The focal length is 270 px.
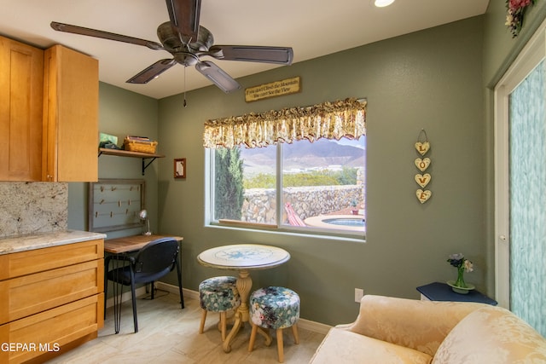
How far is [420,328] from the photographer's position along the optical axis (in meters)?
1.37

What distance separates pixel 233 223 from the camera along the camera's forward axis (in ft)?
10.0

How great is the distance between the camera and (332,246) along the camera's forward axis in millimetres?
2387

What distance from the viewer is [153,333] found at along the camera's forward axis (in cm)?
243

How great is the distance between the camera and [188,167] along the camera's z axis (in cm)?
333

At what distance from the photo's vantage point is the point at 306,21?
6.30 ft

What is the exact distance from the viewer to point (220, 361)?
6.66 feet

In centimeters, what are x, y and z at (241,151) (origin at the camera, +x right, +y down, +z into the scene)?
(-37, -36, 310)

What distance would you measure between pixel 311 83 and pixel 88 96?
6.77 ft

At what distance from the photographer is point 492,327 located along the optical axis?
994 millimetres

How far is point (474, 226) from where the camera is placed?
74.1 inches

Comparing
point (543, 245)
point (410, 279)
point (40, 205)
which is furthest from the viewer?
point (40, 205)

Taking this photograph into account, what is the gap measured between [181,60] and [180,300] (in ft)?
8.64

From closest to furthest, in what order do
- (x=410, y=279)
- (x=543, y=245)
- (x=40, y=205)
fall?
(x=543, y=245) < (x=410, y=279) < (x=40, y=205)

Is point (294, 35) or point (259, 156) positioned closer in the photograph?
point (294, 35)

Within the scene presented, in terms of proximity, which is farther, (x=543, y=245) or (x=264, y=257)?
(x=264, y=257)

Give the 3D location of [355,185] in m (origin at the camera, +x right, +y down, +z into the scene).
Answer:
(0.75, 0.03, 2.41)

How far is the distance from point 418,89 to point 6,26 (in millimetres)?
3132

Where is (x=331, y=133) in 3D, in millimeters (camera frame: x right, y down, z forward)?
(520, -432, 2361)

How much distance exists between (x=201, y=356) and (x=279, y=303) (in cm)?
76

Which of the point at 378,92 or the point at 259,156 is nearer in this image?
the point at 378,92

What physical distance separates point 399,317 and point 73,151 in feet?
9.11

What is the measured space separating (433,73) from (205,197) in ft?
8.41
